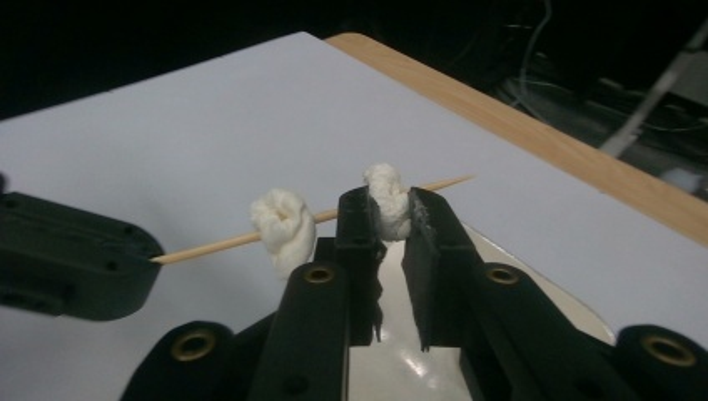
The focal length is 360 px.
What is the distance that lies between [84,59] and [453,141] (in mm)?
466

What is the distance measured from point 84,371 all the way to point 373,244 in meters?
0.195

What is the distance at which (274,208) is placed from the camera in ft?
0.295

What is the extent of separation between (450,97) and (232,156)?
270 mm

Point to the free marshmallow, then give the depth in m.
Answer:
[284, 226], 0.087 m

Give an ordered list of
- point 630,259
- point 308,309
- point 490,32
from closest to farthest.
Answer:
point 308,309
point 630,259
point 490,32

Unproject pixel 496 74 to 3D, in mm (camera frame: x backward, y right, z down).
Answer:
(-1651, 654, -575)

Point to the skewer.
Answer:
(207, 249)

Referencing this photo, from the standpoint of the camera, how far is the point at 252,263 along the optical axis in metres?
0.238

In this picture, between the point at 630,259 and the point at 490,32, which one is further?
the point at 490,32

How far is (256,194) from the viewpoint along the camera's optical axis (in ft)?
0.918

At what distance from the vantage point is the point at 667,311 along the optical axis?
0.236 metres

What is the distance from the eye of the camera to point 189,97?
0.364 metres

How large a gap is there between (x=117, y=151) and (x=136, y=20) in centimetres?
28.4

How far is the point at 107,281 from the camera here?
9.2 cm

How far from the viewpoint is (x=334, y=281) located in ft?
0.223

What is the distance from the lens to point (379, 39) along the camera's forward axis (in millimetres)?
1511

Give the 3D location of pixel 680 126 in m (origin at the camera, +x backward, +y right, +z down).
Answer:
(-1.559, 1.414, -0.320)

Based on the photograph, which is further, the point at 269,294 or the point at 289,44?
the point at 289,44
